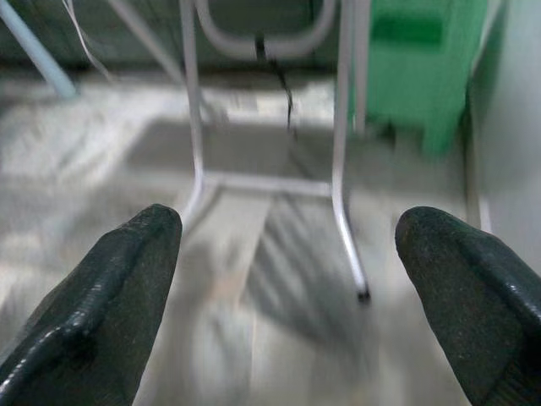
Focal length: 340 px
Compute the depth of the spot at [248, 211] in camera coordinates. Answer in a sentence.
The range from the camera to the spot at [248, 211] is 964 mm.
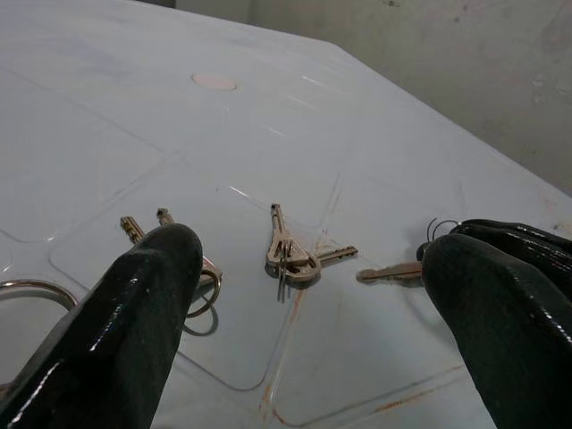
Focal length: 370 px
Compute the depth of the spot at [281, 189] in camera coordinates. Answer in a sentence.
The range from the camera to the spot at [281, 189] is 257 mm.
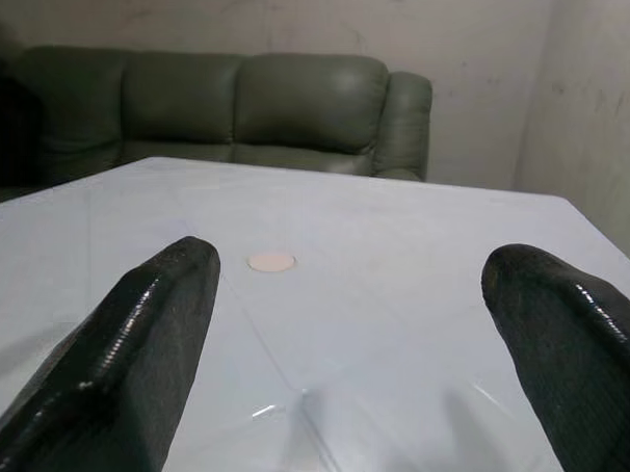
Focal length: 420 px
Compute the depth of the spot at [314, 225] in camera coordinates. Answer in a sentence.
The range from the camera to the spot at [314, 225] is 559 mm.
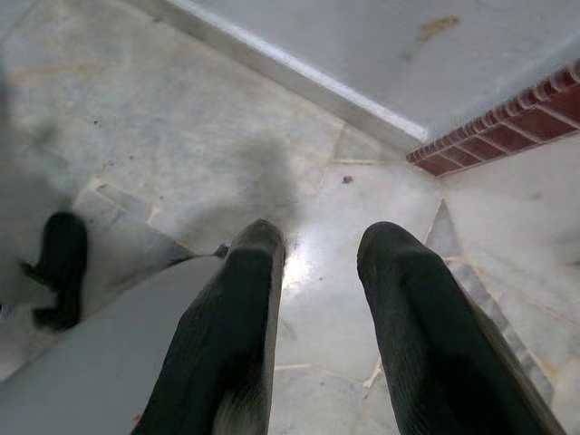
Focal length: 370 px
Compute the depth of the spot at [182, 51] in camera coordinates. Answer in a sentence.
The range from the camera to the spot at [182, 51] is 653 mm.
